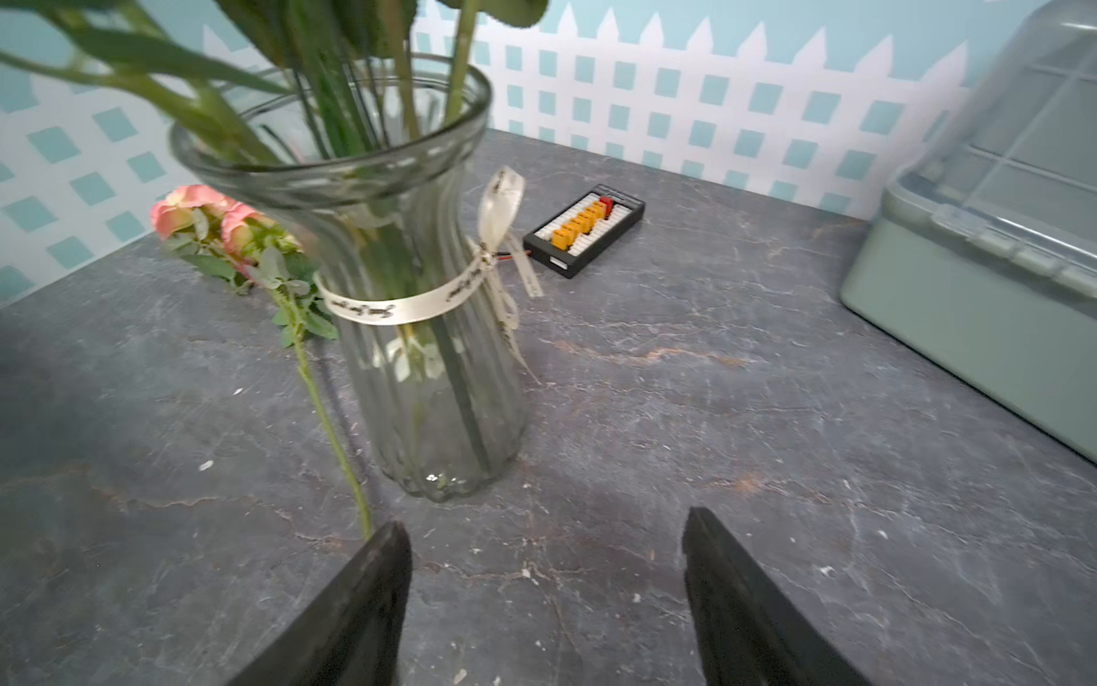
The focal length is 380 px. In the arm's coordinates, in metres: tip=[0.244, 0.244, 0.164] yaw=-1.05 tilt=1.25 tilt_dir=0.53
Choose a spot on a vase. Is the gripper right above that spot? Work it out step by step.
Vase: at (367, 210)
Where the gripper would land: (547, 655)
Gap right in the image ~ -0.055 m
Gap up in the image ~ 0.082 m
Image right, in the arm's axes = (cos(yaw), sin(yaw)) = (cos(-1.05), sin(-1.05)) = (0.498, -0.867)
Image up, in the arm's axes = (-sin(yaw), cos(yaw)) = (0.867, 0.498)
Move = gap right * image right + gap up * image up = -0.055 * (0.498, -0.867) + 0.082 * (0.867, 0.498) = (0.044, 0.089) m
Target = tip + move = (0.244, 0.244) + (0.044, 0.089) = (0.288, 0.333) m
Distance to move = sqrt(0.044**2 + 0.089**2) = 0.099 m
Lined up (within 0.02 m)? 0.099 >= 0.02, so no
